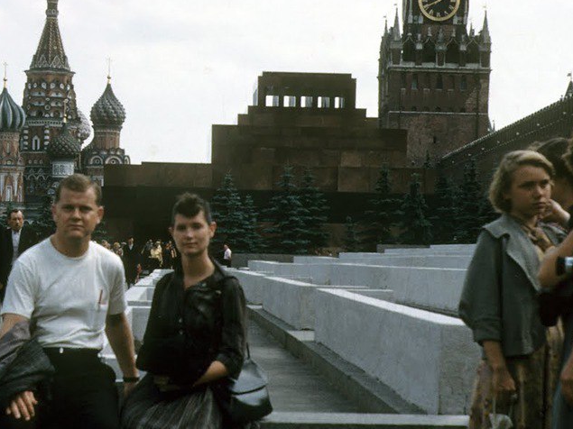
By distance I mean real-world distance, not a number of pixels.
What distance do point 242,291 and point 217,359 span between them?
294 mm

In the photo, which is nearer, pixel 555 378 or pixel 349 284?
pixel 555 378

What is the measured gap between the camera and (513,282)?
4.39 m

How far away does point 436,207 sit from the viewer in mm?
67420

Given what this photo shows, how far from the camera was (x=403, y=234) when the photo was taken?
65.0 meters

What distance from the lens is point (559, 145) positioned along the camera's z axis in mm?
4671

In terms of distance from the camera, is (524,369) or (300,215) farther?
(300,215)

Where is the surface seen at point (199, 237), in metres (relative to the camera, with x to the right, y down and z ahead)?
(-0.33, 0.09, 4.86)

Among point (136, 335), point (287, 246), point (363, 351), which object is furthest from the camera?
point (287, 246)

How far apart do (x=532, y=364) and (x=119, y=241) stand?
61945mm

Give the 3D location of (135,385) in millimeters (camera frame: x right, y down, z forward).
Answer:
(-595, 676, 4998)

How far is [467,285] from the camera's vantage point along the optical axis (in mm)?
4478

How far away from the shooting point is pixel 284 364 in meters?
11.9

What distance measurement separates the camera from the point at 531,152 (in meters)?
4.65

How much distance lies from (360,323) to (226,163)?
209 ft

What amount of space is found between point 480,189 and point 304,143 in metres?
13.7

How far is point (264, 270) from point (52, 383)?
2657 centimetres

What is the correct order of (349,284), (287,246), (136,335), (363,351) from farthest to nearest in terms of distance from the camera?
(287,246) > (349,284) > (136,335) > (363,351)

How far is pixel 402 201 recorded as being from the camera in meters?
64.9

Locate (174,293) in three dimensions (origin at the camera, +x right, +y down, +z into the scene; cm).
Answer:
(-43, 30, 487)

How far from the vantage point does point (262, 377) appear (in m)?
4.89

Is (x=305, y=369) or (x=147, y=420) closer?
(x=147, y=420)

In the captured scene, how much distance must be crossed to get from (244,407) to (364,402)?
3293 mm
